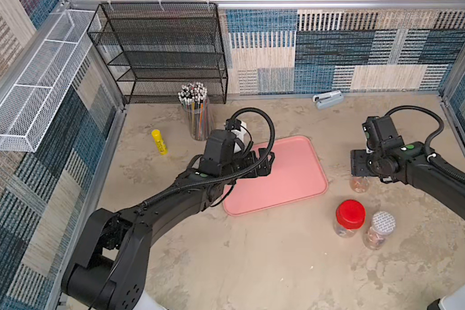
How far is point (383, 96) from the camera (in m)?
1.247
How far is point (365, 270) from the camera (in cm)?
85.3
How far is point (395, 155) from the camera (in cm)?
65.5
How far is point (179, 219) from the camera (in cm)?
59.3
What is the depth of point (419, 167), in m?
0.611
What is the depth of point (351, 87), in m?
1.266
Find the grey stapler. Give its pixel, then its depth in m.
(329, 100), 1.189 m
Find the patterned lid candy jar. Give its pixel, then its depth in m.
(383, 223), 0.805 m
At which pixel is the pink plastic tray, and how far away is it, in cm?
(297, 164), 104.2 cm
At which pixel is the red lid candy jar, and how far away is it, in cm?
(349, 219), 82.5 cm
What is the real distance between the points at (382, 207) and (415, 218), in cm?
9.1
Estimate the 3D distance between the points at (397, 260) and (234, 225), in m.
0.434
